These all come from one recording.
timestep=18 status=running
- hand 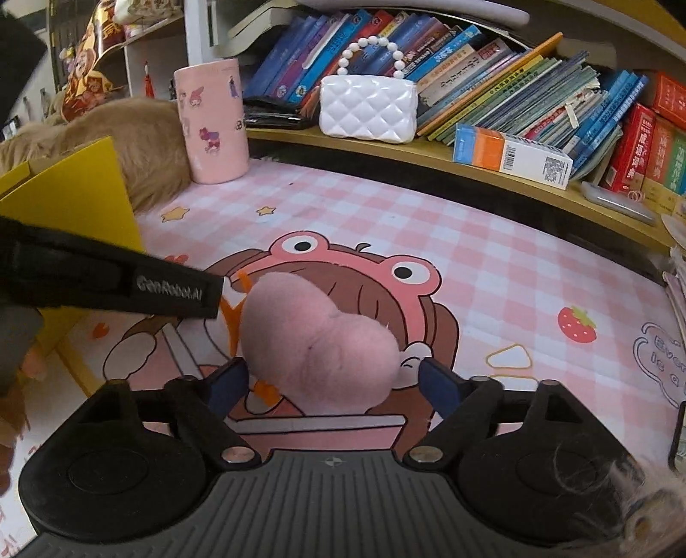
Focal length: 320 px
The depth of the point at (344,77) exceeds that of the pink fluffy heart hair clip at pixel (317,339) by 218 mm.
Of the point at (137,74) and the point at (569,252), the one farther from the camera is the point at (137,74).
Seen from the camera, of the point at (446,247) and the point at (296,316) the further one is the point at (446,247).
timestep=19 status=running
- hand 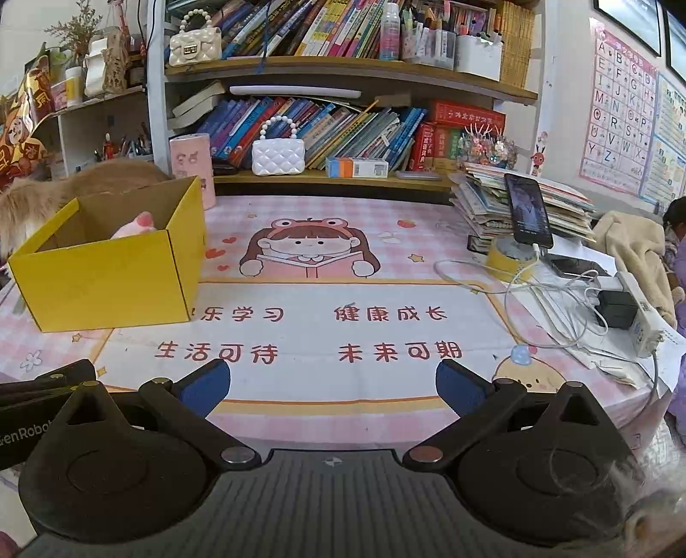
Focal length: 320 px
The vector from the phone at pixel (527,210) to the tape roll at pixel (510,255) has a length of 94 mm.
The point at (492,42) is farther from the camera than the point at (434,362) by 187 mm.
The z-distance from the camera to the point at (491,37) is 497 mm.
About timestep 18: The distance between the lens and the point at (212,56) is 410 mm.
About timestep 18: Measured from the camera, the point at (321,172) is 400 mm away.
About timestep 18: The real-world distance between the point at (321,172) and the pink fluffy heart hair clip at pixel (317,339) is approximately 322 mm.
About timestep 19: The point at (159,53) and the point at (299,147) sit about 430 mm from each other.
